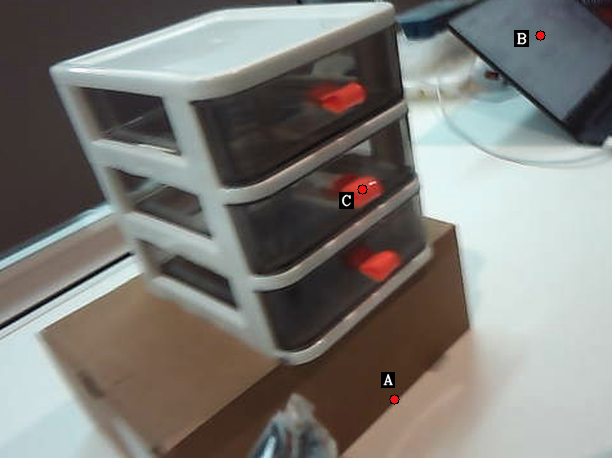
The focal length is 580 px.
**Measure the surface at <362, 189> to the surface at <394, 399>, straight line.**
Estimated: 162mm.

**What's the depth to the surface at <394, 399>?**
The camera is 390mm from the surface at <394, 399>.

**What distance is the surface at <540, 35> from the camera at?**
Around 721mm.

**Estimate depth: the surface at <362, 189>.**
It's roughly 305mm from the lens.

